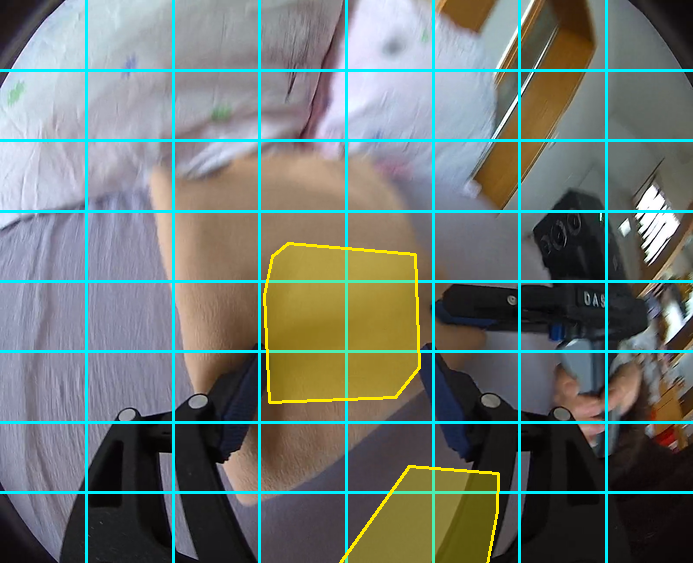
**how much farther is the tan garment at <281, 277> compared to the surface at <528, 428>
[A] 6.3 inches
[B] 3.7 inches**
[B] 3.7 inches

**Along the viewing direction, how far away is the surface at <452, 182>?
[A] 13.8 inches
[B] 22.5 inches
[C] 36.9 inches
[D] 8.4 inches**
[B] 22.5 inches

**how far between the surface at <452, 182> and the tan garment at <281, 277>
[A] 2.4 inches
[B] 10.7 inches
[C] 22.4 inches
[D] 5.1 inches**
[C] 22.4 inches

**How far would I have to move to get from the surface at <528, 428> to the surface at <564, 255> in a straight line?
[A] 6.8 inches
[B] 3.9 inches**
[A] 6.8 inches

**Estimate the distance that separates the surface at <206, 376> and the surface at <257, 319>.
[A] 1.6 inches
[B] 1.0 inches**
[A] 1.6 inches

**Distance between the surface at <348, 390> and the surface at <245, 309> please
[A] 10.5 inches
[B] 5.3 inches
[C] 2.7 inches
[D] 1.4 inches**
[C] 2.7 inches

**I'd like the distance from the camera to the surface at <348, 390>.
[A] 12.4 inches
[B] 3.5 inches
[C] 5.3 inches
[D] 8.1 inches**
[C] 5.3 inches

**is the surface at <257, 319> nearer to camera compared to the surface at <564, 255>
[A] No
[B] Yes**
[B] Yes

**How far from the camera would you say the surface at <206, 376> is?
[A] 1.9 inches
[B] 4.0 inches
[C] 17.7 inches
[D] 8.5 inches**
[B] 4.0 inches

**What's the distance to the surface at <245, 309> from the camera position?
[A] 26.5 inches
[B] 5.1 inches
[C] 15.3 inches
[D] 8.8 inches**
[B] 5.1 inches

